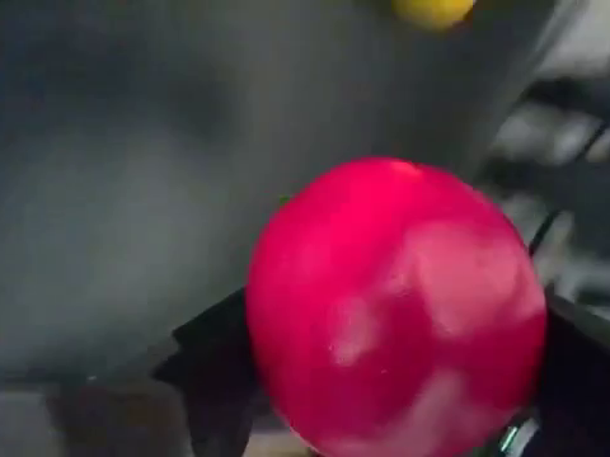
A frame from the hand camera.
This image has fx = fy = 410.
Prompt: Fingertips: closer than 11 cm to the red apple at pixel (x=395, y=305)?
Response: yes

